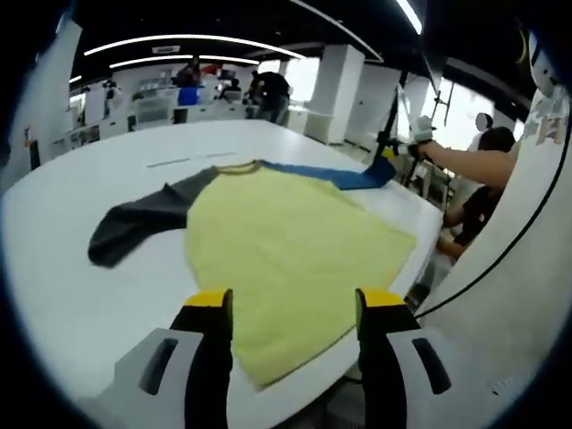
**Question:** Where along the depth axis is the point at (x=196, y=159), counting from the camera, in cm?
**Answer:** 47.0 cm

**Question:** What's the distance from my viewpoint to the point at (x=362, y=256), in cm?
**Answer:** 28.1 cm

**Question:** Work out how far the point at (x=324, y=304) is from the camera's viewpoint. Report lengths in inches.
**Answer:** 8.0 in

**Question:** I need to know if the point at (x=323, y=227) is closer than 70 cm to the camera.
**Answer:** yes

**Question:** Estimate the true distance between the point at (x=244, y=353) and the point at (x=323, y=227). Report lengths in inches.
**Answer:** 9.3 in

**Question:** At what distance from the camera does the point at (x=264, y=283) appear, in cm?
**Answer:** 21.3 cm

